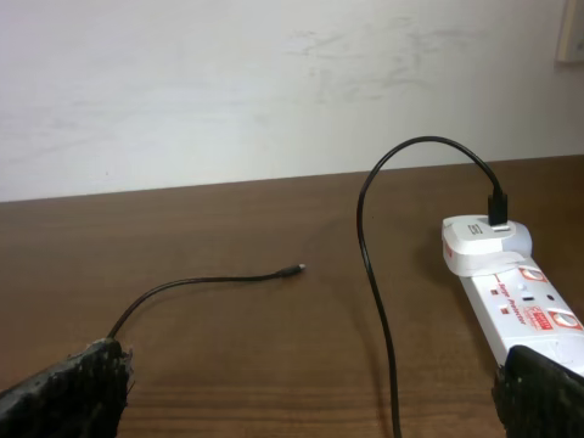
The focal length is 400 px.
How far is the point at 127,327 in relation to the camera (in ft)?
1.229

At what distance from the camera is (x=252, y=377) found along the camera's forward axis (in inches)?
12.01

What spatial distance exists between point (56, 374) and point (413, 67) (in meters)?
0.563

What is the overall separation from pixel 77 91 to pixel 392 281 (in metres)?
0.522

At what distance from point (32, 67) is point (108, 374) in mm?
640

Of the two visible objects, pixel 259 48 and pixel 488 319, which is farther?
pixel 259 48

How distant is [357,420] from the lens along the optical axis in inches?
10.34

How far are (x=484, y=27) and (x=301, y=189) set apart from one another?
0.332 metres

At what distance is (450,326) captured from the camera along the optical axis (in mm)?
320

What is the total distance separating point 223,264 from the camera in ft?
1.464

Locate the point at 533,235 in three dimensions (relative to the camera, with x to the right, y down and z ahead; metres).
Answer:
(0.264, 0.018, 0.413)

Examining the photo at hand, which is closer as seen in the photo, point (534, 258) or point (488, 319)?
point (488, 319)

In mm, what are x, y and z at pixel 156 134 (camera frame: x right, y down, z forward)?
(-205, -129, 614)

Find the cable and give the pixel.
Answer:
[370, 280]

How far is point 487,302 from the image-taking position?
30.3 centimetres

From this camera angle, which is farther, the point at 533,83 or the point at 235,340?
the point at 533,83

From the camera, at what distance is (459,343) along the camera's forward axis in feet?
0.998

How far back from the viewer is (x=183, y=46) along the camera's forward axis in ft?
1.803
